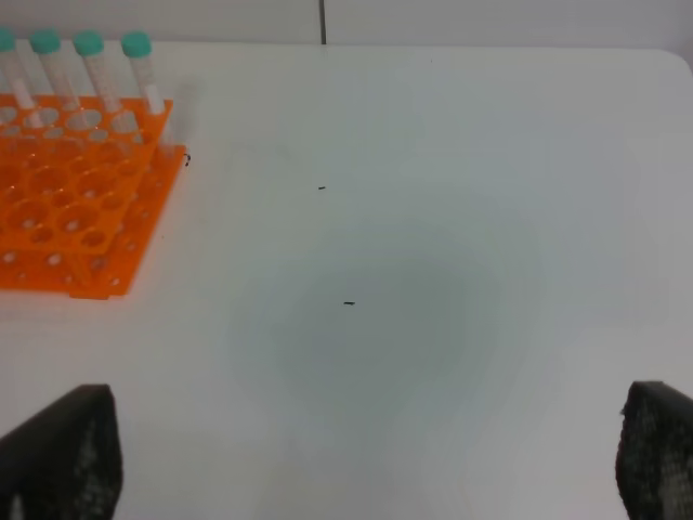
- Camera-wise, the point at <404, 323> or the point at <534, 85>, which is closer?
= point at <404, 323>
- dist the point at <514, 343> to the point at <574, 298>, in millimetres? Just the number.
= 61
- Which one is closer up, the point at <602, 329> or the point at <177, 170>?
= point at <602, 329>
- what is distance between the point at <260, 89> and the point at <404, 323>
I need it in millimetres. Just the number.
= 319
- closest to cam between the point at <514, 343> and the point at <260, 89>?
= point at <514, 343>
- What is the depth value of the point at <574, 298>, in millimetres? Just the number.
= 466
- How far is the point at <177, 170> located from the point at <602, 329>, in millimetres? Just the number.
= 366
